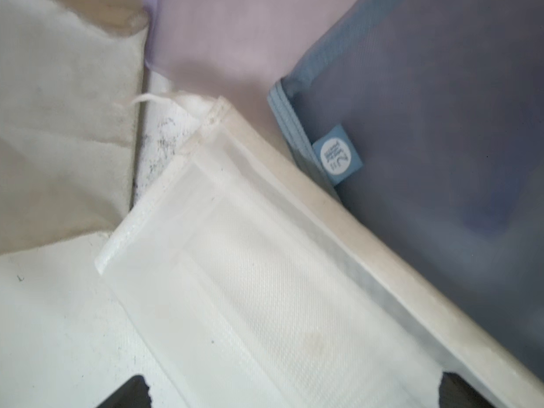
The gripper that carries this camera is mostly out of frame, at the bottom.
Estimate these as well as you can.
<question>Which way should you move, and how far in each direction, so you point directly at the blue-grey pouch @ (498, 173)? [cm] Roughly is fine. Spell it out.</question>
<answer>Eight centimetres right, five centimetres up</answer>
